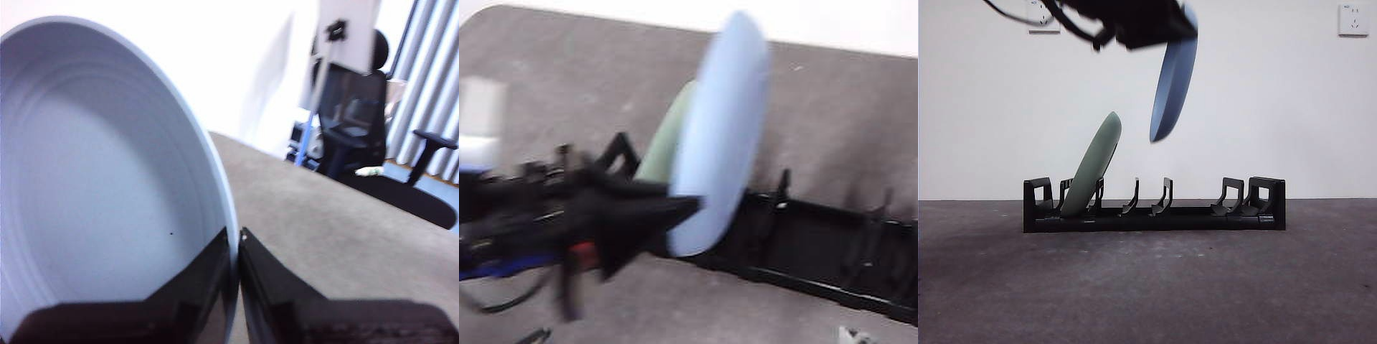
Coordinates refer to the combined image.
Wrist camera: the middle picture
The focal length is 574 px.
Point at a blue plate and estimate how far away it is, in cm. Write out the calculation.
Location: (721, 134)
Edge pixels: (687, 255), (751, 18)
Size in the image = sqrt((751 - 687)^2 + (255 - 18)^2) = 245 px
True size: about 19.8 cm
Distance = focal length * true size / size in the image = 574 * 19.8 / 245 = 46.4 cm
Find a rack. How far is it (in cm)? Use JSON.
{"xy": [851, 250], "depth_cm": 63.6}
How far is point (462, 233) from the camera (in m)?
0.377
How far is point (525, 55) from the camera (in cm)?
98.6
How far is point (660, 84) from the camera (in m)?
0.885
